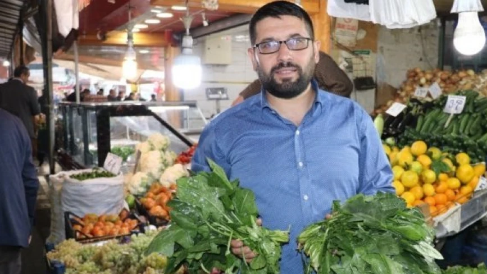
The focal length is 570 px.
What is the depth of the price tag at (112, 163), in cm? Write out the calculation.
Opposite edges: (105, 160), (121, 167)
True size ≈ 19.2 cm
Size in pixels = √((121 − 105)² + (167 − 160)²) = 17 px
Depth = focal length × true size / size in pixels = 570 × 19.2 / 17 = 643.8 cm
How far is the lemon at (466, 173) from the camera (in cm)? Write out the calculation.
Opposite edges: (465, 164), (465, 183)
True size ≈ 15.8 cm
Size in pixels = 183 − 164 = 19 px
Depth = focal length × true size / size in pixels = 570 × 15.8 / 19 = 474.0 cm
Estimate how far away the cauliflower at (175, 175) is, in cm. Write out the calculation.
Opposite edges: (161, 184), (188, 164)
True size ≈ 36.7 cm
Size in pixels = √((188 − 161)² + (184 − 164)²) = 34 px
Depth = focal length × true size / size in pixels = 570 × 36.7 / 34 = 615.3 cm
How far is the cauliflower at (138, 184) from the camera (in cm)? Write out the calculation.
Opposite edges: (127, 183), (150, 183)
True size ≈ 26.2 cm
Size in pixels = 150 − 127 = 23 px
Depth = focal length × true size / size in pixels = 570 × 26.2 / 23 = 649.3 cm
